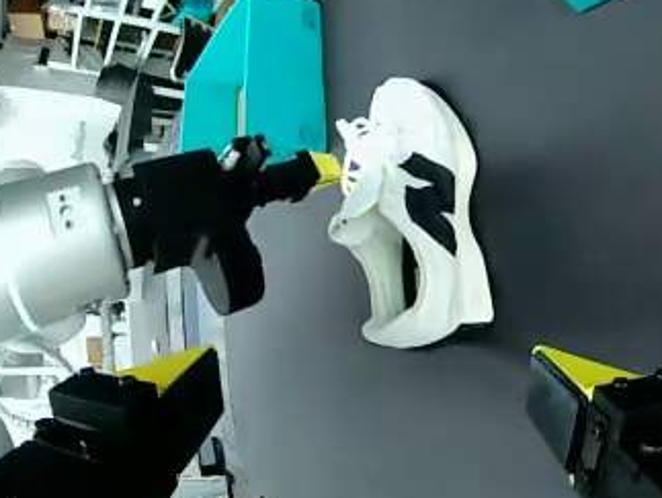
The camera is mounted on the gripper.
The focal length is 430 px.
Q: So how far away from us is the spot at pixel <132, 210> in this picture?
A: 0.255 metres
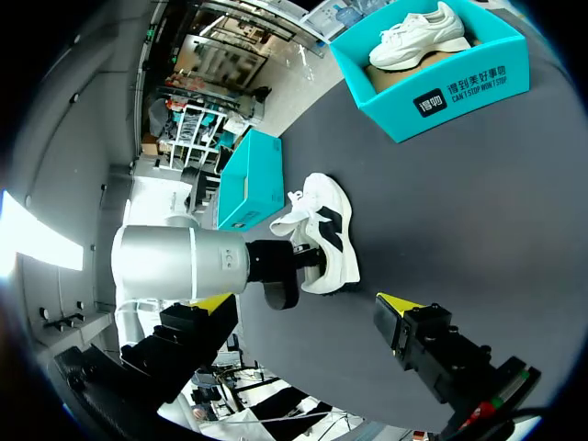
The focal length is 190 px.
Q: So how far away from us is the spot at pixel <338, 390> in this picture?
A: 0.381 metres
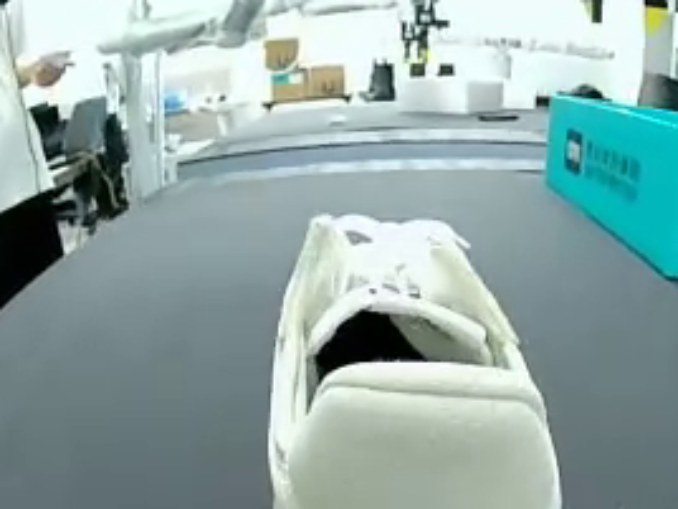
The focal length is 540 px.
Q: So how far away from us is the spot at pixel <489, 350> in this picture?
A: 0.150 metres
